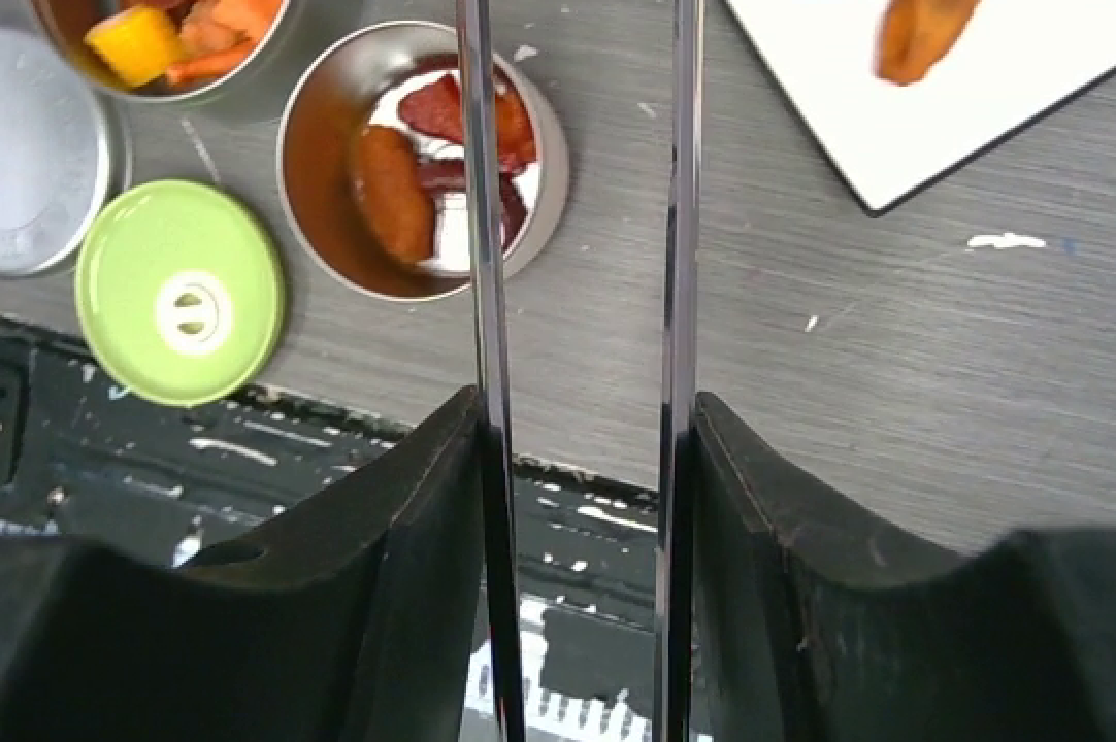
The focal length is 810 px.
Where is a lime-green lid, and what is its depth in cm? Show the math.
Pixel: (178, 279)
Edges: (180, 182), (180, 405)
Size in pixels = 405 - 182 = 223 px
Physical size ~ 11.3 cm
Distance from the camera = focal length * physical size / size in pixels = 810 * 11.3 / 223 = 41.0 cm
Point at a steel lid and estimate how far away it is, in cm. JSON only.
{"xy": [36, 145], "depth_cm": 41.4}
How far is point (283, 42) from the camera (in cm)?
34.5
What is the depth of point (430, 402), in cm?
40.7
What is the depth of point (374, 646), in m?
0.07
